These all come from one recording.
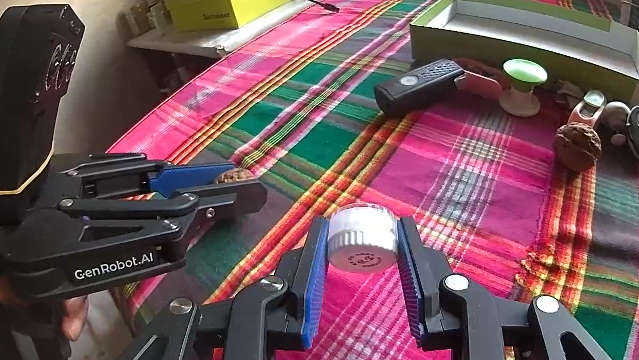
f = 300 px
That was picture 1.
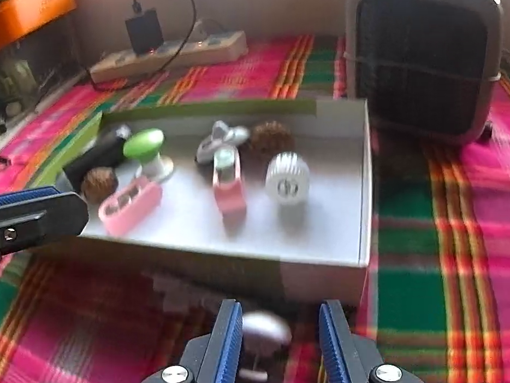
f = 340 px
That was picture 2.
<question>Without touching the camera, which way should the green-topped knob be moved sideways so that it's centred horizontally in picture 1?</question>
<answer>left</answer>
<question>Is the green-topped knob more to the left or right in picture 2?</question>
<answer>left</answer>
